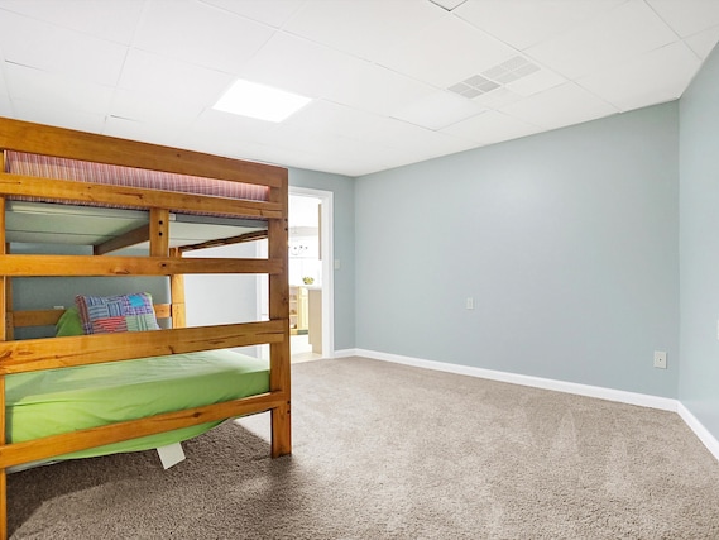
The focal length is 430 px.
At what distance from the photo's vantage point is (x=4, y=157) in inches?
61.6

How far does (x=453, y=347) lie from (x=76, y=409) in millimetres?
3494

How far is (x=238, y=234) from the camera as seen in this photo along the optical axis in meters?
2.68

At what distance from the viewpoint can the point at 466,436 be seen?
258cm

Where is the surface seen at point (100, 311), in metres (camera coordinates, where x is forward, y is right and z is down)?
(3.08, -1.84, 0.30)

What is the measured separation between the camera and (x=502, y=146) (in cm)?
411

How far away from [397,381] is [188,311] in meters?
2.43

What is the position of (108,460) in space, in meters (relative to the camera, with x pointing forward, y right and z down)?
(2.26, -1.31, 0.99)

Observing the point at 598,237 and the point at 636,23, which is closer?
the point at 636,23

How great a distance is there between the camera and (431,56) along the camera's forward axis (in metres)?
2.51

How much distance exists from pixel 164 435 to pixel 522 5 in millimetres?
2512

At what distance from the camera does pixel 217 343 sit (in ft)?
6.57

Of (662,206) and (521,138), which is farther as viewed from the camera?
(521,138)

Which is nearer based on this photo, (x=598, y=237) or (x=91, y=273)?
(x=91, y=273)

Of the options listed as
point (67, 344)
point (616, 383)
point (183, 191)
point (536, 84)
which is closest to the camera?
point (67, 344)

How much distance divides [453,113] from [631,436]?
8.26 ft

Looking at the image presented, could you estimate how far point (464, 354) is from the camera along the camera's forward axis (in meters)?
4.38

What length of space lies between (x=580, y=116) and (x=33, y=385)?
3.93 m

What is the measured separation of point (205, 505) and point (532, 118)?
3430 mm

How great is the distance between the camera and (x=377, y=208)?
529 cm

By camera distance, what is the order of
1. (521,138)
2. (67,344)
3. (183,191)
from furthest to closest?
(521,138) > (183,191) > (67,344)

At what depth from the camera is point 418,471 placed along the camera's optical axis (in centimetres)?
210

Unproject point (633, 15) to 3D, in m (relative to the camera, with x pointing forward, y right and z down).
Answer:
(2.13, 1.34, -1.24)
